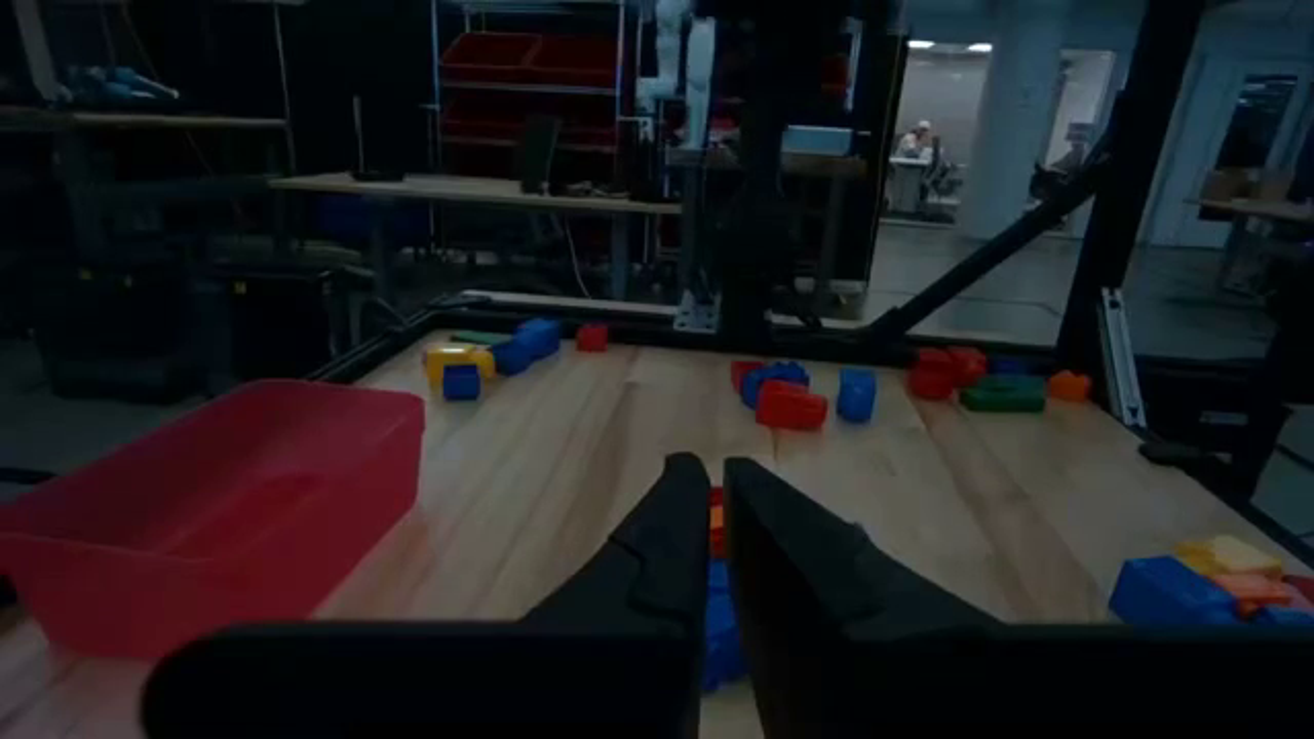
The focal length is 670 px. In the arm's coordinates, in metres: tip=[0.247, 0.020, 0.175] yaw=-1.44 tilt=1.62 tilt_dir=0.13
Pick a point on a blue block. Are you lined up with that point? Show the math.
Blue block: at (1165, 596)
Spot straight below the gripper: below the image
Offset right in the image ≈ 0.259 m
Offset up in the image ≈ 0.193 m
Image right, in the arm's axes = (cos(yaw), sin(yaw)) = (cos(-1.44), sin(-1.44)) = (0.130, -0.991)
Image up, in the arm's axes = (-sin(yaw), cos(yaw)) = (0.991, 0.130)
Move = offset right × image right + offset up × image up = 0.259 × (0.130, -0.991) + 0.193 × (0.991, 0.130) = (0.225, -0.232) m
Goal = tip + move = (0.247, 0.020) + (0.225, -0.232) = (0.472, -0.212) m
Length of the move = √(0.225² + (-0.232)²) = 0.323 m
Lined up (within 0.02 m)? 0.323 ≥ 0.02, so no
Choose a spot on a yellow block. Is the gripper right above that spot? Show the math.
Yellow block: at (1220, 555)
Spot straight below the gripper: below the image
Offset right in the image ≈ 0.318 m
Offset up in the image ≈ 0.231 m
Image right, in the arm's axes = (cos(yaw), sin(yaw)) = (cos(-1.44), sin(-1.44)) = (0.130, -0.991)
Image up, in the arm's axes = (-sin(yaw), cos(yaw)) = (0.991, 0.130)
Move = offset right × image right + offset up × image up = 0.318 × (0.130, -0.991) + 0.231 × (0.991, 0.130) = (0.270, -0.285) m
Goal = tip + move = (0.247, 0.020) + (0.270, -0.285) = (0.517, -0.265) m
Length of the move = √(0.270² + (-0.285)²) = 0.393 m
Lined up (within 0.02 m)? 0.393 ≥ 0.02, so no
